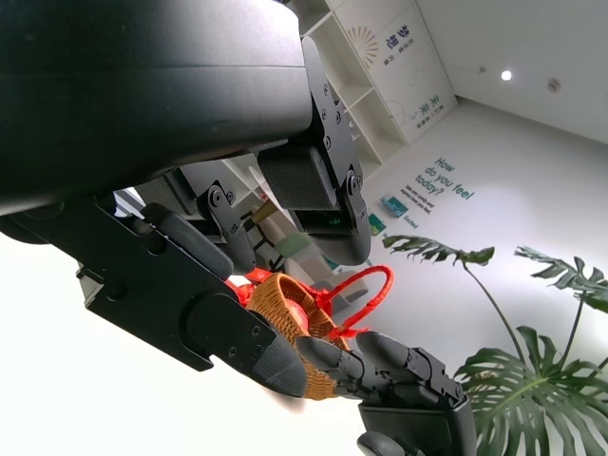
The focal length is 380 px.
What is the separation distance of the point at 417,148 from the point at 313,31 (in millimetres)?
1574

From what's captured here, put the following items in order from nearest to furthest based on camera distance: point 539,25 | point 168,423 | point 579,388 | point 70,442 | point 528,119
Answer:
point 70,442 < point 168,423 < point 579,388 < point 539,25 < point 528,119

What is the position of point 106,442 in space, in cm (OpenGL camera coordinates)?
(-13.5, -14.3, -24.8)

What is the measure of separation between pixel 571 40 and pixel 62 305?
3102 millimetres

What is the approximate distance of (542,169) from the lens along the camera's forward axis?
3022mm

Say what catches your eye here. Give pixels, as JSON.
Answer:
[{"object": "basket", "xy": [281, 299]}]

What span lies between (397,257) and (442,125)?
163.6 centimetres

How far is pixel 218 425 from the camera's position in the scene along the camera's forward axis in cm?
35.2

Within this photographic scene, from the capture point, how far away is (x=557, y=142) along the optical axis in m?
3.075

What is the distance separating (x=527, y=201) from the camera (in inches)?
116.01

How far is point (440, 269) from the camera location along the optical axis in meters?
3.023

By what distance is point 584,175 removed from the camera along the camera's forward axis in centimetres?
280.4

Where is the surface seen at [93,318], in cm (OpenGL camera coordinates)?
(-18.4, -7.7, -31.9)

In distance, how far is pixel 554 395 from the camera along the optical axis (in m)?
1.433

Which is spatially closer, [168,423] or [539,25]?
[168,423]

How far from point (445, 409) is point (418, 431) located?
30 mm

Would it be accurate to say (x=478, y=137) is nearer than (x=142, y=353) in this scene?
No

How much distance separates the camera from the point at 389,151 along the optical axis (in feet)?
14.099
